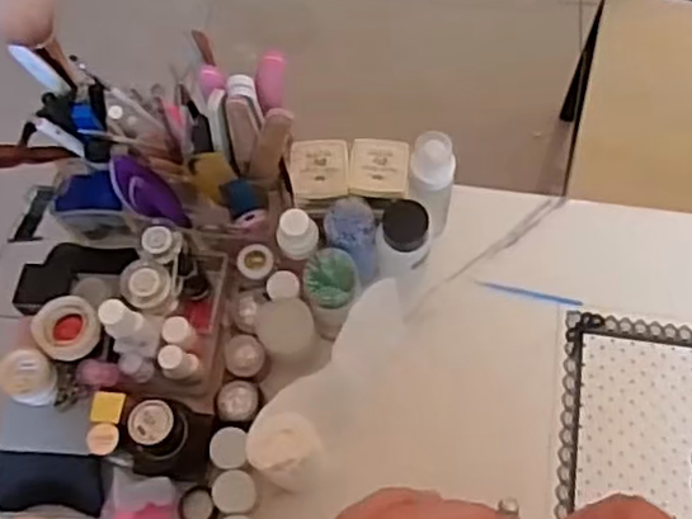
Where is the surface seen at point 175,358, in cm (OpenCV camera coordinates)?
(-12.4, 7.1, 61.8)

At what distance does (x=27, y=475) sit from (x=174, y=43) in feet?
5.69

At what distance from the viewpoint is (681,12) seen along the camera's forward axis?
1.08m

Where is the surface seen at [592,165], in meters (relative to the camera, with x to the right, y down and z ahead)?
(0.352, -0.136, 1.142)

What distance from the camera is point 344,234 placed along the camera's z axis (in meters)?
0.63

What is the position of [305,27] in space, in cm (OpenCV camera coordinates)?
(-10.1, -59.3, 205.6)

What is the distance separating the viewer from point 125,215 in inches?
27.10

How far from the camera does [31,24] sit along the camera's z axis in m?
0.62

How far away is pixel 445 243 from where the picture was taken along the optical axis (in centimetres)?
72.6

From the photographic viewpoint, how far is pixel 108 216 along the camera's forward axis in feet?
2.26

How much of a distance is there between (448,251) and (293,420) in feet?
0.77

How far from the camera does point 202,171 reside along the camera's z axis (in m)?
0.62

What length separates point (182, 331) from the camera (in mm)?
634

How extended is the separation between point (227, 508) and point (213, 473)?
0.03 metres

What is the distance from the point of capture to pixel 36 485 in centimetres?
64.5
